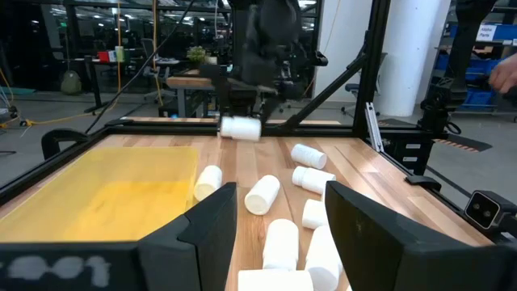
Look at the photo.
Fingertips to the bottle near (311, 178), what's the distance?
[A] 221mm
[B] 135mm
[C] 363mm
[C] 363mm
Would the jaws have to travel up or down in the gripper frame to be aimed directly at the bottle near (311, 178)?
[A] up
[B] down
[B] down
